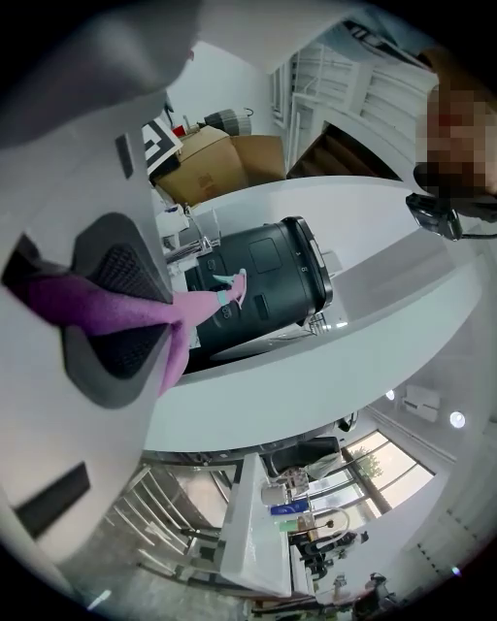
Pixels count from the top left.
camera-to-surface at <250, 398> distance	0.32 m
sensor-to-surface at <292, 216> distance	0.62 m
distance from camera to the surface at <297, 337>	0.96 m
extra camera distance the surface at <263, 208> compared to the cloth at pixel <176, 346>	0.65 m
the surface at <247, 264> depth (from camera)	0.64 m
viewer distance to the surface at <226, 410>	0.32 m
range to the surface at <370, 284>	2.83 m
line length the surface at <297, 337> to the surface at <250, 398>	0.73 m
